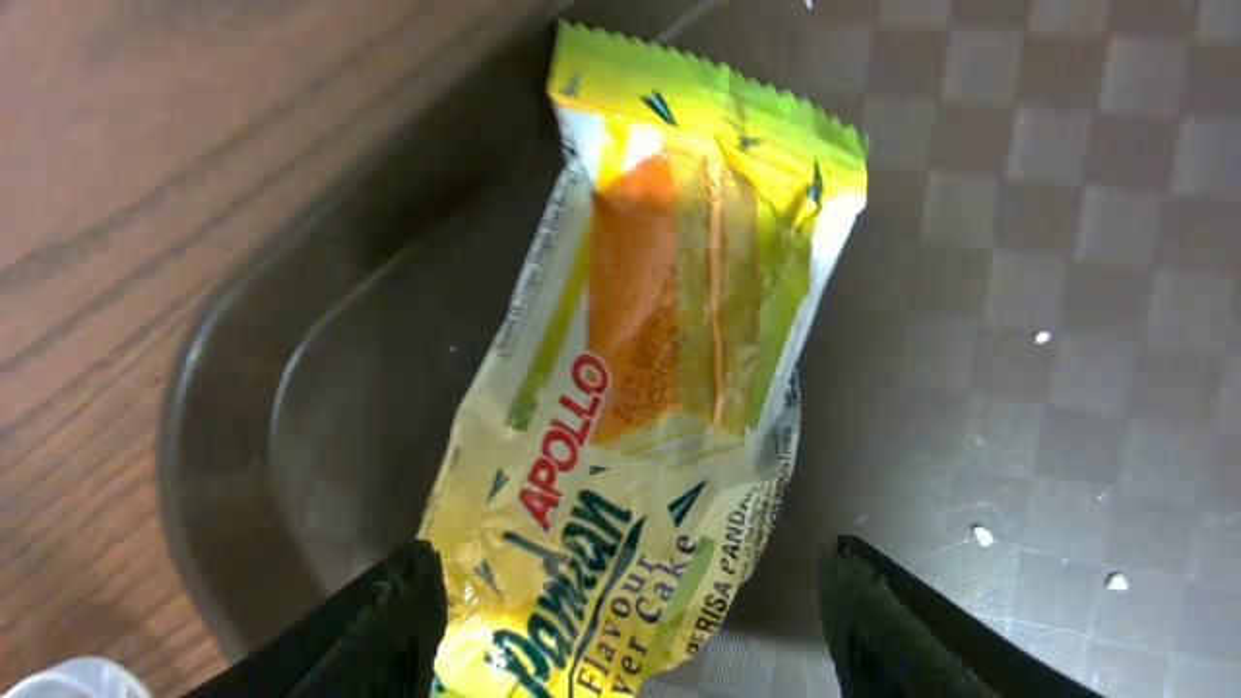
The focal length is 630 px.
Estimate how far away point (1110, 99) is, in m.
0.106
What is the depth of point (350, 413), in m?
0.134
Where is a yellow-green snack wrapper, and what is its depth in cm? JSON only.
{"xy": [605, 505], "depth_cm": 11.2}
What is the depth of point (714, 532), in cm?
10.8
